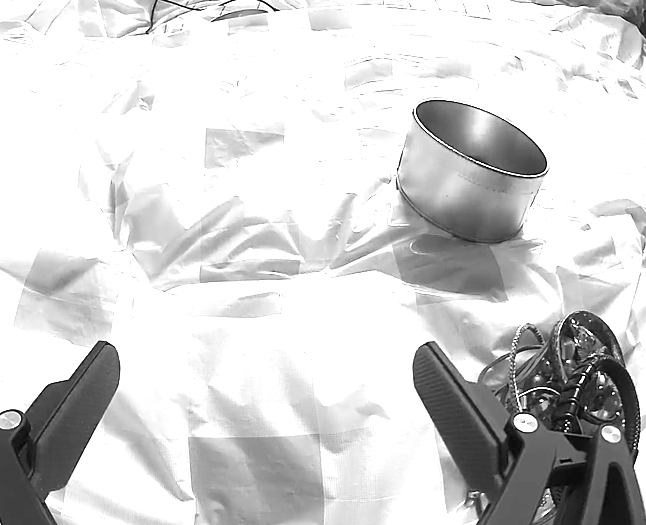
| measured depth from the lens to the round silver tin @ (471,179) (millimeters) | 186 |
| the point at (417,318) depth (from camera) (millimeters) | 171 |
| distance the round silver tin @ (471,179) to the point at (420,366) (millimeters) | 119 |
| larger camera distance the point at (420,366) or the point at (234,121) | point at (234,121) |
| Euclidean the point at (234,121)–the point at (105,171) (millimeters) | 103 |
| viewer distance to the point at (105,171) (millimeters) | 221 |
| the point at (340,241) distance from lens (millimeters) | 208 |
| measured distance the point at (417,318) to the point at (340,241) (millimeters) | 65 |
